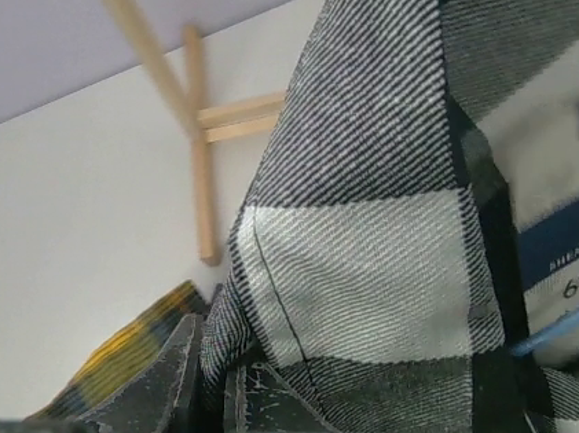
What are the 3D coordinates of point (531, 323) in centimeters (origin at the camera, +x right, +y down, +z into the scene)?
(6.8, 3.1, 15.6)

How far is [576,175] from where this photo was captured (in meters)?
0.145

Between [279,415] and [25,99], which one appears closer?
[279,415]

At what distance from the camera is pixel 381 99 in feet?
0.306

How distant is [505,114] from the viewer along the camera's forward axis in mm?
125

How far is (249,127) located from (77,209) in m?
0.199

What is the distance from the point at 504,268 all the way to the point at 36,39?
1.781 feet

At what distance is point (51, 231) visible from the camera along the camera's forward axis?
547 mm

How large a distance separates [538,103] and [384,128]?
0.175 feet

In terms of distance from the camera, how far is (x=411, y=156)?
9.6 centimetres

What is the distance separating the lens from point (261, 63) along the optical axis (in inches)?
23.01

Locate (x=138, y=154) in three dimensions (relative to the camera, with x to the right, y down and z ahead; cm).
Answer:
(-16.0, -6.5, 56.6)

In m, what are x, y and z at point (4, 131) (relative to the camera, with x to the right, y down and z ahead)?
(-0.333, -0.100, 0.613)

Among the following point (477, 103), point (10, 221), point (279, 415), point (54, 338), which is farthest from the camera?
point (10, 221)

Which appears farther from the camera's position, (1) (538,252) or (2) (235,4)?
(2) (235,4)

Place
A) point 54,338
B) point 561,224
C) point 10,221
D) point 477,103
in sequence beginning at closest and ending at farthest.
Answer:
point 477,103 < point 561,224 < point 54,338 < point 10,221

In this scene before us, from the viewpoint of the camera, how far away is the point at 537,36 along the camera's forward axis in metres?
0.117

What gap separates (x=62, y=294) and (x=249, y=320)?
1.518 ft

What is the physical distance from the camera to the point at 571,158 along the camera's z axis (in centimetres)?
14.2

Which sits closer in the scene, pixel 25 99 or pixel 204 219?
pixel 204 219

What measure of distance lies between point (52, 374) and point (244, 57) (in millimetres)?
381

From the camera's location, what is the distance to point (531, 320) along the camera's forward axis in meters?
0.155
